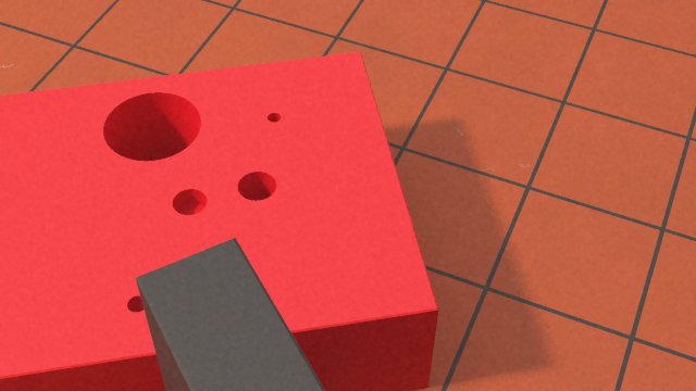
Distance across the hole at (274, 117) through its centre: 0.5 cm
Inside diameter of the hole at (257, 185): 1.3 cm
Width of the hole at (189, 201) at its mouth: 1.1 cm
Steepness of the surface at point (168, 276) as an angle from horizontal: 0 degrees
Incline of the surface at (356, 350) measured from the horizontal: 90 degrees
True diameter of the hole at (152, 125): 3.4 cm
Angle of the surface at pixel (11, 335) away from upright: 90 degrees
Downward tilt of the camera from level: 49 degrees
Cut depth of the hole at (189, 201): 0.7 cm
